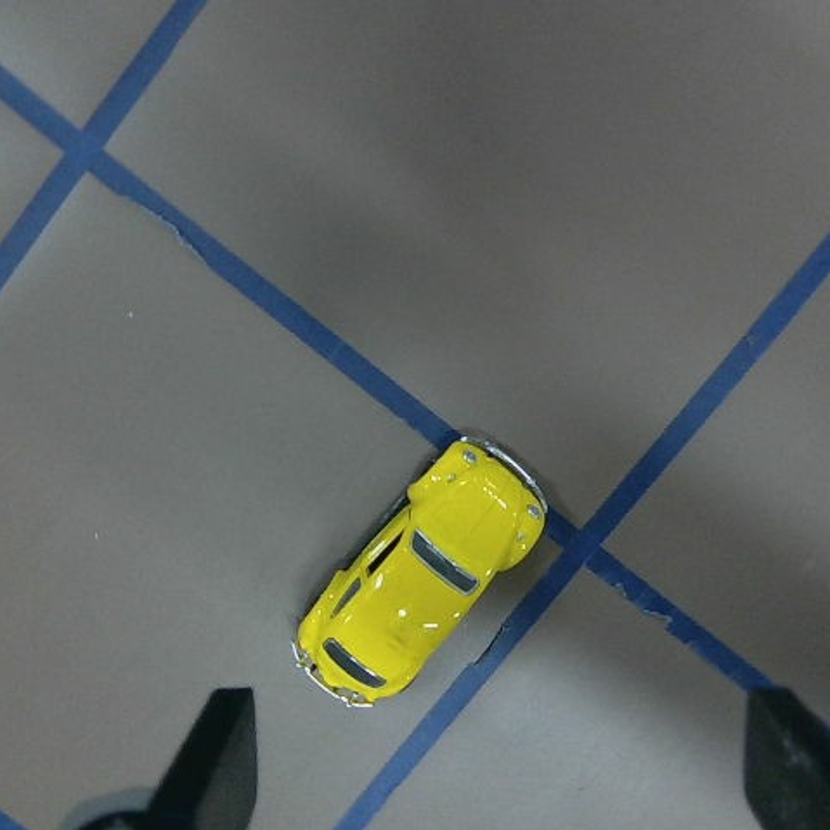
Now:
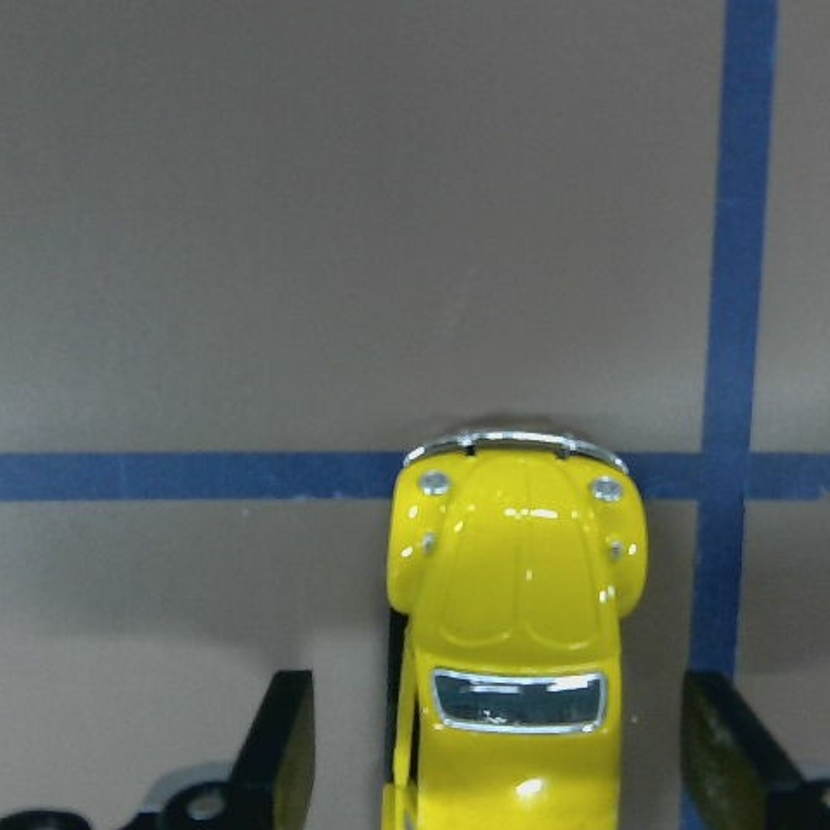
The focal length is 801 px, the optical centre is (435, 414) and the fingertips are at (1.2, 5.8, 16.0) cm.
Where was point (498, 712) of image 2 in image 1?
[433, 563]
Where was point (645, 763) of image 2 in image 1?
[468, 626]
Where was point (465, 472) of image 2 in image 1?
[483, 462]
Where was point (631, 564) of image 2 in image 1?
[519, 550]
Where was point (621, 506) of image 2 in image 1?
[534, 522]
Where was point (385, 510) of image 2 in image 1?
[434, 451]
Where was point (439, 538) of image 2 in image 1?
[454, 481]
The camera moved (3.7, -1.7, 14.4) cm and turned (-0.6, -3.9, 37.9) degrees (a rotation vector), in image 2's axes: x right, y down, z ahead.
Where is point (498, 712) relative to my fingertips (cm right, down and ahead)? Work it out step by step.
In image 1: (433, 563)
Lens distortion: small
Corrected for the turn = (433, 563) rotated by (0.6, 3.9, -37.9) degrees = (573, 508)
Parallax in y = 508 - 712 = -204 px
Pixels from centre = 508 - 414 = 94 px
Depth = (focal length * move down - pixels from centre * move ahead) / parallax = (801 * (-1.7) - 94 * 14.4) / (-204) = (-1361.7 - 1353.6) / (-204) = -2715.3 / (-204) = 13.3 cm
Right of the camera = (x - centre x) * depth / focal length = (498 - 435) * 13.3 / 801 = 1.0 cm
Down from the camera = (y - centre y) * depth / focal length = (712 - 414) * 13.3 / 801 = 4.9 cm
From the fingertips = (right, down, depth) - fingertips = (1.0, 4.9, 13.3) - (1.2, 5.8, 16.0) = (-0.2, -0.9, -2.7) cm
Between the fingers? maybe
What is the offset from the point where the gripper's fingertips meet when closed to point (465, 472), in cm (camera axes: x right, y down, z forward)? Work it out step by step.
In image 1: (483, 462)
Lens distortion: small
Corrected for the turn = (483, 462) rotated by (0.6, 3.9, -37.9) degrees = (551, 397)
Parallax in x = 551 - 465 = 86 px
Pixels from centre = 551 - 435 = 116 px
Depth = (focal length * move right - pixels from centre * move ahead) / parallax = (801 * 3.7 - 116 * 14.4) / 86 = (2963.7 - 1670.4) / 86 = 1293.3 / 86 = 15.0 cm
Right of the camera = (x - centre x) * depth / focal length = (465 - 435) * 15.0 / 801 = 0.6 cm
Down from the camera = (y - centre y) * depth / focal length = (472 - 414) * 15.0 / 801 = 1.1 cm
From the fingertips = (right, down, depth) - fingertips = (0.6, 1.1, 15.0) - (1.2, 5.8, 16.0) = (-0.6, -4.7, -1.0) cm
Between the fingers? no
